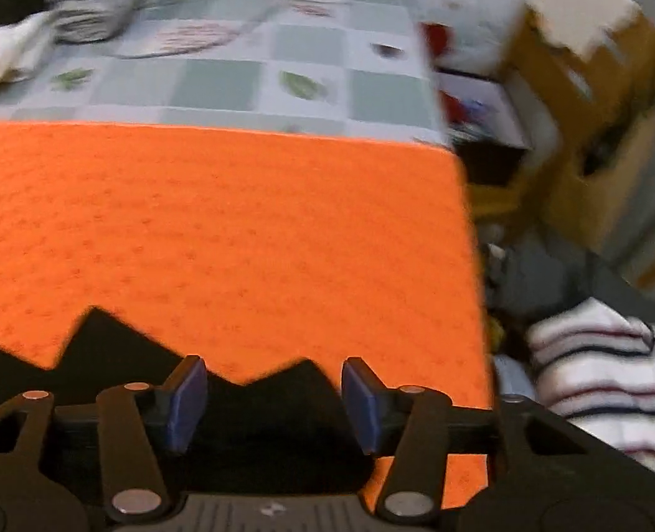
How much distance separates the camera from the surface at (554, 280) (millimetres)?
~659 millimetres

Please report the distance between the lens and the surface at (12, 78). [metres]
~0.451 metres

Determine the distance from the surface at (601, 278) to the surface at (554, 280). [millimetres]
~78 millimetres

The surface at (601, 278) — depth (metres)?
~0.618 metres

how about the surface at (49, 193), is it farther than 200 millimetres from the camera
yes

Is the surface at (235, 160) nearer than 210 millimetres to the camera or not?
no

